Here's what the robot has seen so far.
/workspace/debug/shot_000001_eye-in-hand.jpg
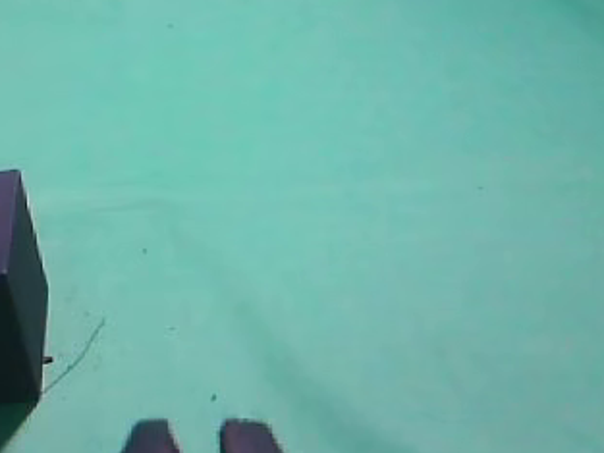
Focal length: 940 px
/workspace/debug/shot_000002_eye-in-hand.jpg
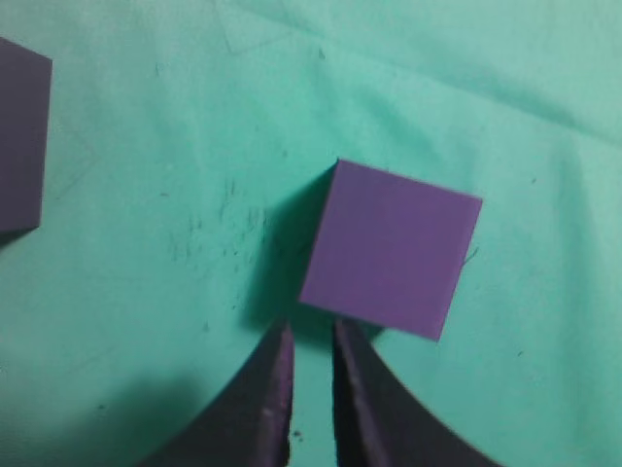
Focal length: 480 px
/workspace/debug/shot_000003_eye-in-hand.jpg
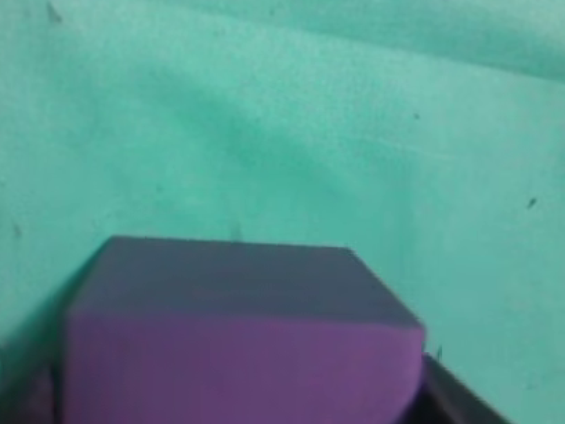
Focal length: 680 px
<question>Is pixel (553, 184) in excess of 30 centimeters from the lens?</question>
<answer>No</answer>
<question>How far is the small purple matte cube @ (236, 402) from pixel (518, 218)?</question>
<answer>The segment joining the small purple matte cube @ (236, 402) and pixel (518, 218) has a length of 9 centimeters.</answer>
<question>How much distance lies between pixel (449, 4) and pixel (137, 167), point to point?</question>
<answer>The direct distance between pixel (449, 4) and pixel (137, 167) works out to 8 centimeters.</answer>
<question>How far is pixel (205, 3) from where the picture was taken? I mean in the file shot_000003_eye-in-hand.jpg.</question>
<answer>The range from the camera to pixel (205, 3) is 14 centimeters.</answer>
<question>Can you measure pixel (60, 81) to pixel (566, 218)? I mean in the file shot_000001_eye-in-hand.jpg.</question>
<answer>Taking depth into account, pixel (60, 81) and pixel (566, 218) are 24 centimeters apart.</answer>
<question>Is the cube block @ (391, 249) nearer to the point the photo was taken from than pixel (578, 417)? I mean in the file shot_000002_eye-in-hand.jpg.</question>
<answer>Yes</answer>
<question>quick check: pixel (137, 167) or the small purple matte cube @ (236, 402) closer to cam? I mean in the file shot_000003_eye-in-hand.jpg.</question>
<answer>Between pixel (137, 167) and the small purple matte cube @ (236, 402), the one that comes first in depth is the small purple matte cube @ (236, 402).</answer>
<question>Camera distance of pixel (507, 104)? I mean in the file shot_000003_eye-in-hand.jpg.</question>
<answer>The z-distance from the camera to pixel (507, 104) is 16 centimeters.</answer>
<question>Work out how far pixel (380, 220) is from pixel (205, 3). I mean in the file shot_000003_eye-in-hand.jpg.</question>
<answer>From pixel (380, 220) to pixel (205, 3) it is 6 centimeters.</answer>
